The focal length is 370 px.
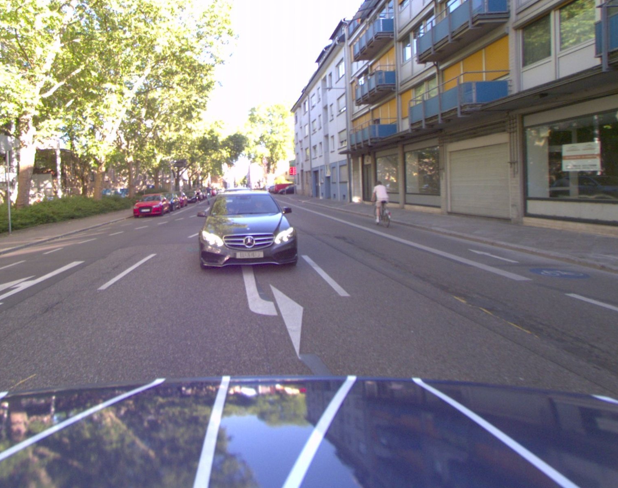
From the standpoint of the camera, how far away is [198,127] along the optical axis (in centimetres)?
3926

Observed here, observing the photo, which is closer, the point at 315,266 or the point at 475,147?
the point at 315,266

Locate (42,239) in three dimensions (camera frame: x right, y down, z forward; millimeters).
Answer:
(-9741, -35, 11979)

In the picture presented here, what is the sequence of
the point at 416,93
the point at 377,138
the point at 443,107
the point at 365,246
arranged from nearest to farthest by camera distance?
the point at 365,246 → the point at 443,107 → the point at 416,93 → the point at 377,138

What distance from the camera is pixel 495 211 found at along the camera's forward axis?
14226mm

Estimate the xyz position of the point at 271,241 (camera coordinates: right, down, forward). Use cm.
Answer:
(-71, -5, 665)

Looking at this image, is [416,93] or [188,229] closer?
[188,229]

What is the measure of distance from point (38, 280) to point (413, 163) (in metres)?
18.1

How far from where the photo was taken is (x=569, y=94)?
33.6ft

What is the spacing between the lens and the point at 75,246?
1066cm

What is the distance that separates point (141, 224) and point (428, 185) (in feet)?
57.6

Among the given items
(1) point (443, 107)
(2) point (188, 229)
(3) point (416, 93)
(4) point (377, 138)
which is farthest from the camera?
(4) point (377, 138)

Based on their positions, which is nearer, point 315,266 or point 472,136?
point 315,266

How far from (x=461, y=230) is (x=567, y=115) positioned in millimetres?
4038

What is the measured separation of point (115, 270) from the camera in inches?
290

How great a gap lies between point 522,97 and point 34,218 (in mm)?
17765

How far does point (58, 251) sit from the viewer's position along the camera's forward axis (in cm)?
998

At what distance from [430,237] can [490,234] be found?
150 cm

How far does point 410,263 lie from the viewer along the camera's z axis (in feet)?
28.1

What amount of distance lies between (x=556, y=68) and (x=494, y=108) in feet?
5.31

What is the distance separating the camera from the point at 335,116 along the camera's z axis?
31.8m

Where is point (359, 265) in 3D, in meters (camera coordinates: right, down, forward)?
(0.95, 0.40, 8.29)

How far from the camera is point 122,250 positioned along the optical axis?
979cm
